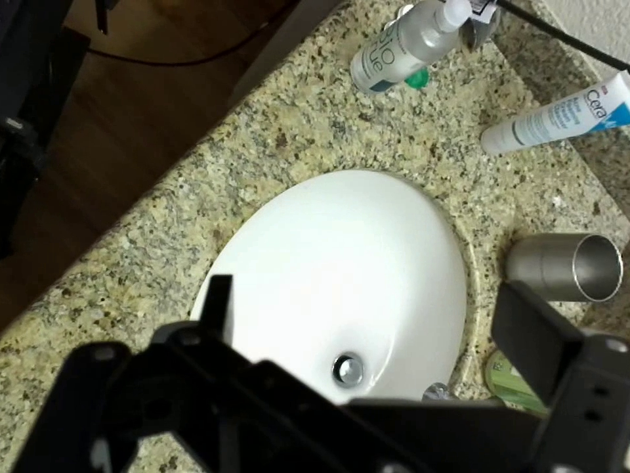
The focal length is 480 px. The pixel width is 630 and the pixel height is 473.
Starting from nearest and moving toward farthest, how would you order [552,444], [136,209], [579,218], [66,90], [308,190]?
[552,444] < [136,209] < [308,190] < [579,218] < [66,90]

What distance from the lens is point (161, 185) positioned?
1.584 feet

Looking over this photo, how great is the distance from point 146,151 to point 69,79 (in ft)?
0.85

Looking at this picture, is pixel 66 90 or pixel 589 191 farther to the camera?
pixel 66 90

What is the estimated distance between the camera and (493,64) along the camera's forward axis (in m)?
0.67

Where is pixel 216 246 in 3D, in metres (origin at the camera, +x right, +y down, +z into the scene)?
(-0.105, 0.011, 0.505)

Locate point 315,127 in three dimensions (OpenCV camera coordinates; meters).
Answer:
(0.000, -0.126, 0.555)

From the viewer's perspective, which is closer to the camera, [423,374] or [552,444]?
[552,444]

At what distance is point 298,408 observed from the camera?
8.5 centimetres

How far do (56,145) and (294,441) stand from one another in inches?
53.39

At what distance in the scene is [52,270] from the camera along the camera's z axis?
120.2cm

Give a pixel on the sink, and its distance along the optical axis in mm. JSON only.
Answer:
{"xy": [345, 230], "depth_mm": 607}

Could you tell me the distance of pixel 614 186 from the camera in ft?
2.42

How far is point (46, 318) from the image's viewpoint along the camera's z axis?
43.7 cm

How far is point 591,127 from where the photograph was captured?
538mm

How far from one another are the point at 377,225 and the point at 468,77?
231 mm

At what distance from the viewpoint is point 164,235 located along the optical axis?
0.48m

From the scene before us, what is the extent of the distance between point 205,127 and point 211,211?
960mm
